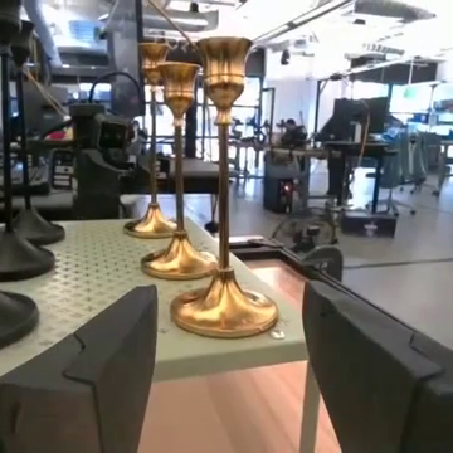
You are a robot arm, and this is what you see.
[request] Can you tell me the distance from the gripper's fingers to the black candle stick holder at (x=13, y=259)?
[reply] 25.4 cm
